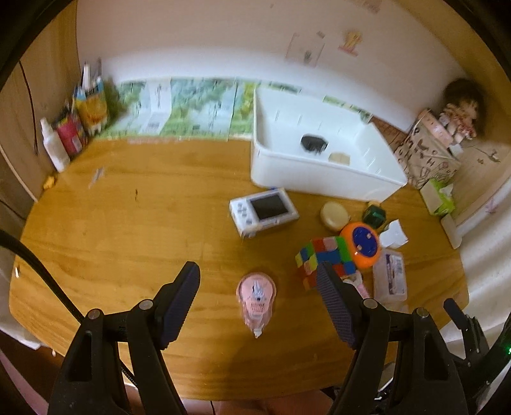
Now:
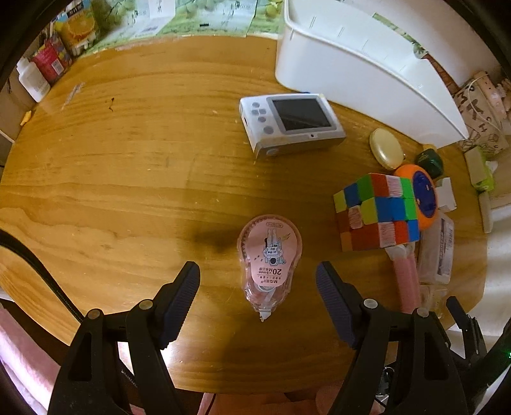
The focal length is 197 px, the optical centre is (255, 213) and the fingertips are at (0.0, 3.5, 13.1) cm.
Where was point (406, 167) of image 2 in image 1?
[347, 227]
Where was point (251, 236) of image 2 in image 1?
[244, 286]
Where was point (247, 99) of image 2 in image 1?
[234, 201]
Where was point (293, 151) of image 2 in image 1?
[265, 233]
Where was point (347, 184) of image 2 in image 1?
[301, 248]
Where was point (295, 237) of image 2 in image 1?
[270, 285]
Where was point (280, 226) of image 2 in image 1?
[260, 279]
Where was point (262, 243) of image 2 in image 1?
[250, 289]
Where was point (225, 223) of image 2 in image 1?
[227, 280]
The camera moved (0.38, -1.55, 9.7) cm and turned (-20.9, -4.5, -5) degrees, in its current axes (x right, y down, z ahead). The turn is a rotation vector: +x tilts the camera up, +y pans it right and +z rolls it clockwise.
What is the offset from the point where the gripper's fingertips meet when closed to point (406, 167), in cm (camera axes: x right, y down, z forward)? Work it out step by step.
In image 1: (347, 227)
Lens distortion: too large to triangulate
Depth by eye ≈ 16.0 cm
Right of the camera ≈ 16.0 cm
Down from the camera ≈ -4.9 cm
From the fingertips = (right, down, depth) - fingertips = (16.0, -4.9, 16.0) - (0.0, 3.5, 13.1) = (16.0, -8.4, 2.9) cm
Is that point where the fingertips would close? no
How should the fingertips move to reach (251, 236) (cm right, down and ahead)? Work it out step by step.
In image 1: (244, 286)
Lens distortion: too large to triangulate
Depth by eye ≈ 13.6 cm
Right of the camera = (x - centre x) × depth / focal length = (251 - 255) × 13.6 / 197 = -0.3 cm
Down from the camera = (y - centre y) × depth / focal length = (236 - 213) × 13.6 / 197 = 1.6 cm
From the fingertips = (right, down, depth) - fingertips = (-0.3, 1.6, 13.6) - (0.0, 3.5, 13.1) = (-0.3, -1.9, 0.5) cm
Is that point where the fingertips would close? maybe
